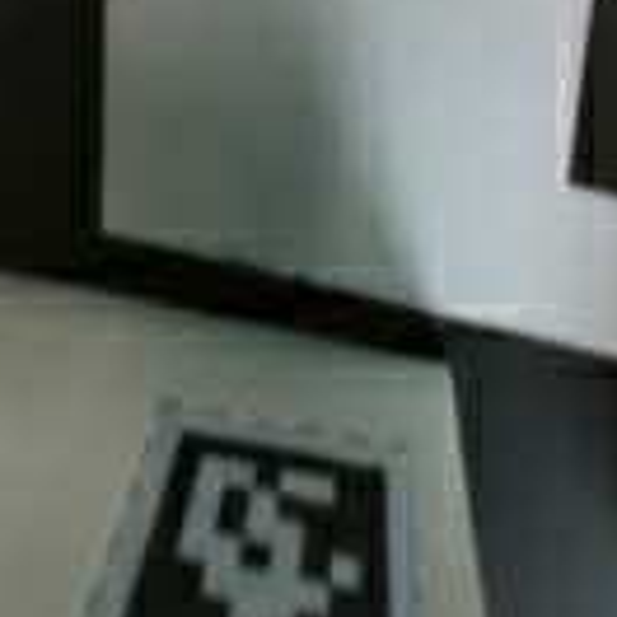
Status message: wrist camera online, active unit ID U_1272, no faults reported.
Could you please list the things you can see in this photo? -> I can see a black-and-white square-patterned marker, a pale surface beneath it, a large whitish panel and some dark areas.
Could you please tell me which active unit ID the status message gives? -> The status message gives the active unit ID as U_1272.
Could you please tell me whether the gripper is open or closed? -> Can't tell; no gripper visible
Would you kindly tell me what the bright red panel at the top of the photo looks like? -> The panel at the top is actually whitish-grey rather than bright red, and it looks plain with a soft shadow on it.
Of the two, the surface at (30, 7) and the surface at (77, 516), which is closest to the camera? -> surface at (77, 516)
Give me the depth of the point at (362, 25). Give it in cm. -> 8
